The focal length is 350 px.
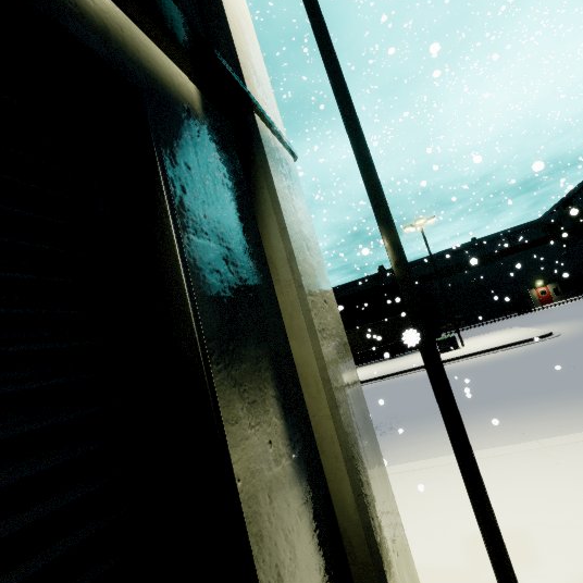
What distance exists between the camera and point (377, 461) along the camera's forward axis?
117 inches

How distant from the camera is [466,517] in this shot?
191 inches

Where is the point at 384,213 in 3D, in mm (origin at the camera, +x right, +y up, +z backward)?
(1041, 874, -3809)

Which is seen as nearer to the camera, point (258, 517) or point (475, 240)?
point (258, 517)

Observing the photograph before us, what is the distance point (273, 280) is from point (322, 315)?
51 cm

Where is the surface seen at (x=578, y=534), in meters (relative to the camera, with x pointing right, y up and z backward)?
(3.28, -2.78, -3.85)

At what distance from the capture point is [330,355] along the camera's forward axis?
2681 mm

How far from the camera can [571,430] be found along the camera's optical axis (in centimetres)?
706

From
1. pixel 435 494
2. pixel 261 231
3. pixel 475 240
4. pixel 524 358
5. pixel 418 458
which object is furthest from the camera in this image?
pixel 475 240

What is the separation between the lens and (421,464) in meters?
6.95

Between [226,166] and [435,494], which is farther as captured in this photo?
[435,494]

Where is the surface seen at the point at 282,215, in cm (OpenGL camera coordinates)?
(-7, 59, -271)

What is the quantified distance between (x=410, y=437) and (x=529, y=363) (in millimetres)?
8257

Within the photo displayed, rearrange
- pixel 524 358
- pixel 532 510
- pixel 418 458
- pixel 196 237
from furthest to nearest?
1. pixel 524 358
2. pixel 418 458
3. pixel 532 510
4. pixel 196 237

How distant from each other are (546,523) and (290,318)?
4455 mm

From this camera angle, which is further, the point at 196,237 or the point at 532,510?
the point at 532,510

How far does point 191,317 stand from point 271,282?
1047 millimetres

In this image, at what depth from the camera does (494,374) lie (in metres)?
14.3

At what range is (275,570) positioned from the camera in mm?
1606

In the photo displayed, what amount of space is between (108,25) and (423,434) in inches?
417

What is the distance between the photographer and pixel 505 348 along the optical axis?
19.6m

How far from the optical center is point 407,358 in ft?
93.2

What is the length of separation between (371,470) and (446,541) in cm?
291
